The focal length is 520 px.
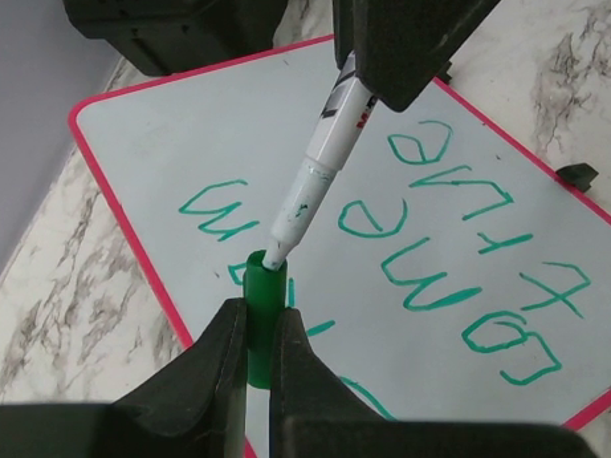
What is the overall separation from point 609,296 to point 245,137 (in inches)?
9.74

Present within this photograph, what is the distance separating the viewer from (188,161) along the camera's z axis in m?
0.34

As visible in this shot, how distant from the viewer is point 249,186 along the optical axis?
0.34m

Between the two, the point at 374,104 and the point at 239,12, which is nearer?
the point at 374,104

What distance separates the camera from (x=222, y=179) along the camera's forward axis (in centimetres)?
33.6

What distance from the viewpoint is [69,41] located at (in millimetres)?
606

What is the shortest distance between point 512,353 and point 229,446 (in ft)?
0.74

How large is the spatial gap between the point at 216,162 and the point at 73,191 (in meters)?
0.32

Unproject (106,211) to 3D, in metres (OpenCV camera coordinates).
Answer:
(-0.217, -0.019, 0.558)

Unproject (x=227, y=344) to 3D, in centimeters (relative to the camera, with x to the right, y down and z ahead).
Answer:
(-1.7, 2.4, 10.8)

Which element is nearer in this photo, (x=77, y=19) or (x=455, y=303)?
(x=455, y=303)

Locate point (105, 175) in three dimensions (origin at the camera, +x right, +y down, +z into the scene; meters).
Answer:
(-0.128, -0.034, 0.327)

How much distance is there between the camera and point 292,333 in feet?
0.39

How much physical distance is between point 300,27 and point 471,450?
0.58m

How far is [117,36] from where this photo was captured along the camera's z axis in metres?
0.53

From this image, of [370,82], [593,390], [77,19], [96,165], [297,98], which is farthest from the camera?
[77,19]

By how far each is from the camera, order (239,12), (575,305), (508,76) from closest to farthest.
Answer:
(575,305), (508,76), (239,12)

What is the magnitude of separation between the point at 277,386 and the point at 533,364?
0.734 feet

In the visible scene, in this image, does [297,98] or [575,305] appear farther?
[297,98]

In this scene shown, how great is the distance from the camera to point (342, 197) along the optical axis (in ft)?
1.11

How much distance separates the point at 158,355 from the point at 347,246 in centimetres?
24.0

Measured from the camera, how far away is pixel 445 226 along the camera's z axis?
0.33m

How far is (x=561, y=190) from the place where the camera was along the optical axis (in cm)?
36.1
